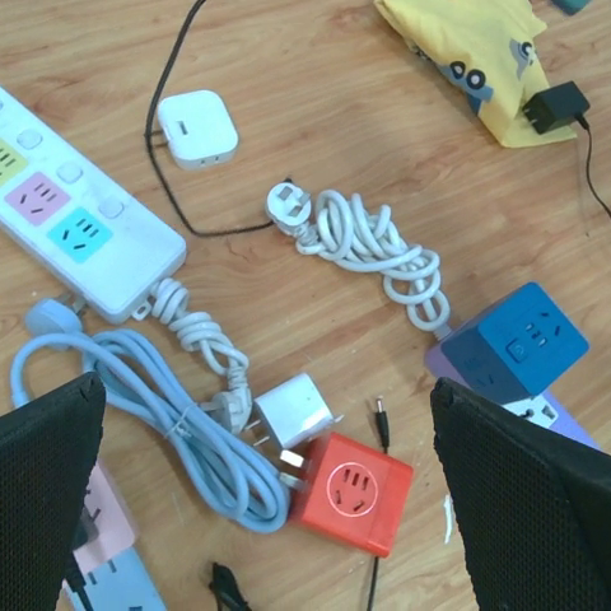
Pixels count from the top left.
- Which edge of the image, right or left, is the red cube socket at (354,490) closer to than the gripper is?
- right
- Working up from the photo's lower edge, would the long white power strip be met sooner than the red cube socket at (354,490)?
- no
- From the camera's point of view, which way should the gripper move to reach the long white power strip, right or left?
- left
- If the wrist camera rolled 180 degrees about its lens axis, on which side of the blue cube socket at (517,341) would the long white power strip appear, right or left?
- right
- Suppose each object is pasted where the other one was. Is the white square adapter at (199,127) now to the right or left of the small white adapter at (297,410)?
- right
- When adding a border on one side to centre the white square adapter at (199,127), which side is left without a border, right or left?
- right
